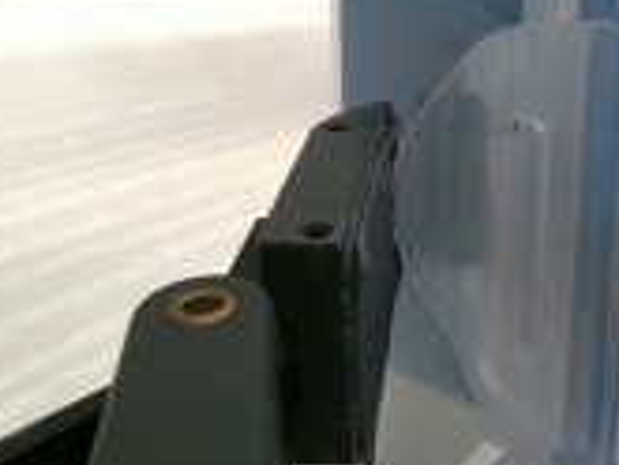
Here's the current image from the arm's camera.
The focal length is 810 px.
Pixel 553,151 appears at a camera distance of 9.4 cm.
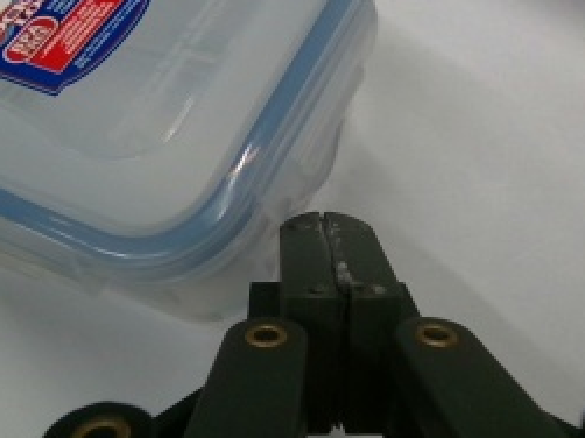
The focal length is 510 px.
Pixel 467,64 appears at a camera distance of 15.8 cm.
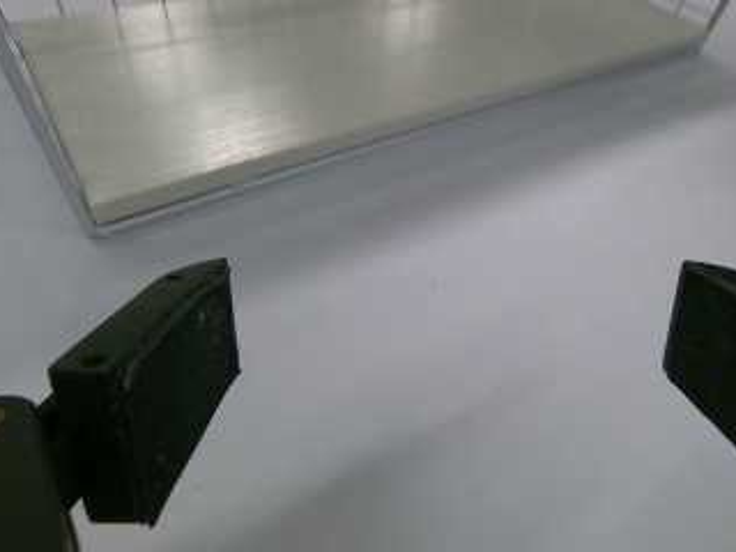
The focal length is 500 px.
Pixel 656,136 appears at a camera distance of 26.0 cm.
